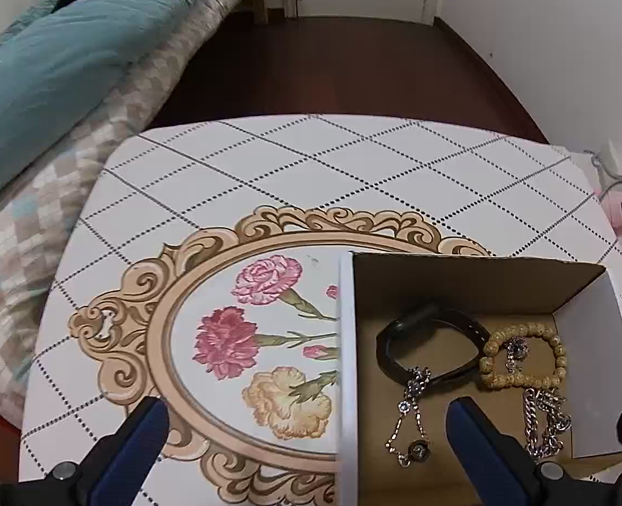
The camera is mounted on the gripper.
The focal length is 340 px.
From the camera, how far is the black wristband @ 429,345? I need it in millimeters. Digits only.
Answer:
201
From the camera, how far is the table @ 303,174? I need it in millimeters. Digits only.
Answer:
287
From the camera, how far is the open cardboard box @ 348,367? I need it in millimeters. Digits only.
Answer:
128
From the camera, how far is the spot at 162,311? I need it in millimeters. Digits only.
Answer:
219
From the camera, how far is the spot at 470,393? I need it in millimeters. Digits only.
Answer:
183
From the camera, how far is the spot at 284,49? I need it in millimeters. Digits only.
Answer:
1418
